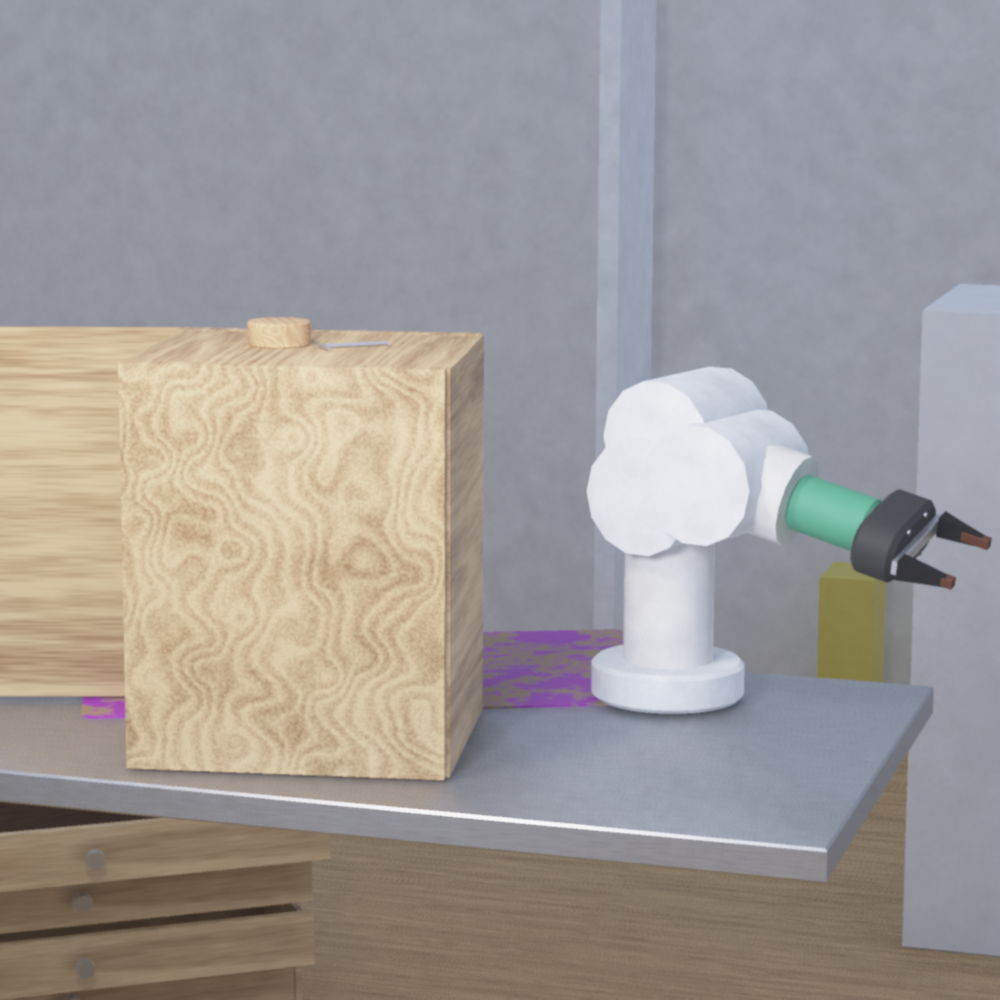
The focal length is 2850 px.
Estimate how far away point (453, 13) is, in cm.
595.6
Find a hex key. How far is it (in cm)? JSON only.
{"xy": [351, 345], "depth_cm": 243.8}
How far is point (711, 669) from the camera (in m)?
2.600
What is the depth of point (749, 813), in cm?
228.4
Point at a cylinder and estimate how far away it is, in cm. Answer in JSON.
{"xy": [279, 332], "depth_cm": 242.8}
